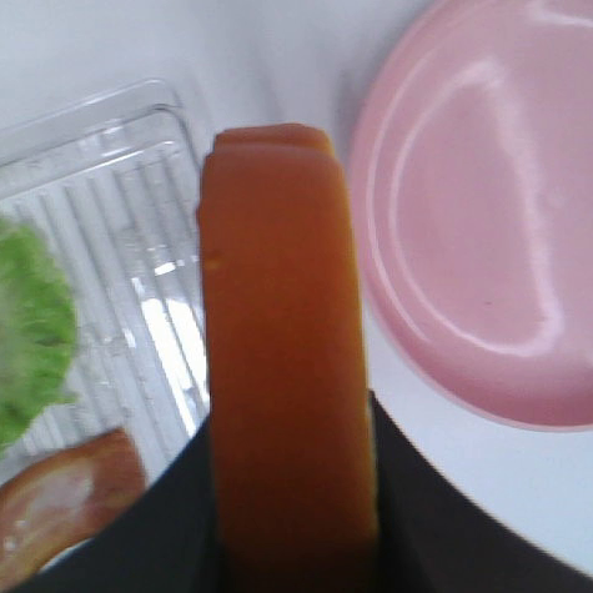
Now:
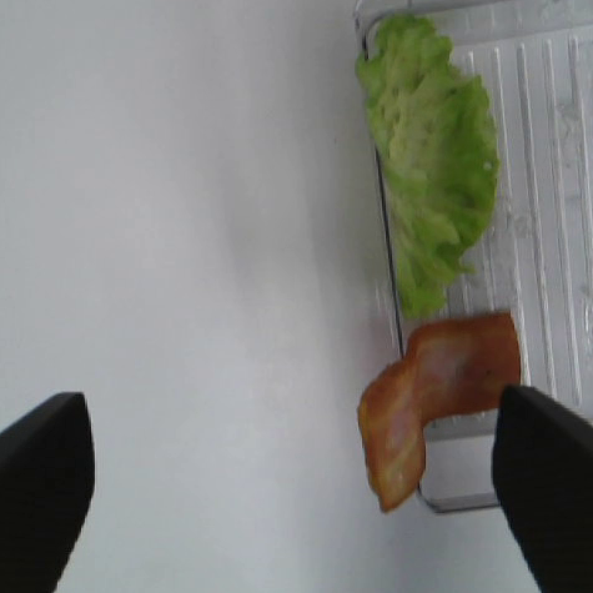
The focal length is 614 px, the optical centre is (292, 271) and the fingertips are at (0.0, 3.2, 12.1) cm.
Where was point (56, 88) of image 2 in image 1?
out of view
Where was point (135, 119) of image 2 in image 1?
out of view
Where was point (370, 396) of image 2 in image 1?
out of view
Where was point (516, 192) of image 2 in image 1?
[100, 317]
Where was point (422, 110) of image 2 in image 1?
out of view
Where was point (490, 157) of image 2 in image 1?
[61, 292]
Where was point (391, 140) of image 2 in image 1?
out of view
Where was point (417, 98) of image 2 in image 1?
out of view
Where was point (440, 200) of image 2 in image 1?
[16, 344]
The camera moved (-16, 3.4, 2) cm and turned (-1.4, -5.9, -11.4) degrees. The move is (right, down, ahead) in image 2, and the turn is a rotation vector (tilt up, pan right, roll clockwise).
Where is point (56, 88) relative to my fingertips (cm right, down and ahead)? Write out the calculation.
In image 1: out of view, so can't triangulate
Depth by eye ~ 27.6 cm
Right of the camera ~ -10.5 cm
Down from the camera ~ -8.1 cm
From the fingertips = (right, down, depth) - fingertips = (-10.5, -8.1, 27.6) - (0.0, 3.2, 12.1) = (-10.5, -11.3, 15.5) cm
Between the fingers? no
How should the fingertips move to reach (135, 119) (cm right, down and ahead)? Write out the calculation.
In image 1: out of view, so can't triangulate
Depth by eye ~ 27.6 cm
Right of the camera = (x - centre x) * depth / focal length = (135 - 292) * 27.6 / 614 = -7.1 cm
Down from the camera = (y - centre y) * depth / focal length = (119 - 271) * 27.6 / 614 = -6.8 cm
From the fingertips = (right, down, depth) - fingertips = (-7.1, -6.8, 27.6) - (0.0, 3.2, 12.1) = (-7.1, -10.0, 15.5) cm
Between the fingers? no
